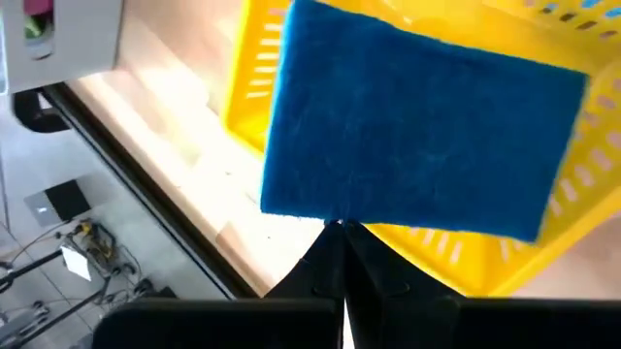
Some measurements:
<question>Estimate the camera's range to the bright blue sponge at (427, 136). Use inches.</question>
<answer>About 3.6 inches.</answer>
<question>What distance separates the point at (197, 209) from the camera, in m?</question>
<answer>Approximately 0.298 metres.</answer>
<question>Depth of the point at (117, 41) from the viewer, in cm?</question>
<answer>The camera is 26.1 centimetres from the point at (117, 41).</answer>
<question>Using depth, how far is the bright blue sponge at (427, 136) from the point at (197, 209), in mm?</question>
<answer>About 255 millimetres, straight-line.</answer>
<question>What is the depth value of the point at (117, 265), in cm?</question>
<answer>Maybe 263.5 centimetres.</answer>
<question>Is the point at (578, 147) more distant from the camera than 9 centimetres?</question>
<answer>Yes.</answer>
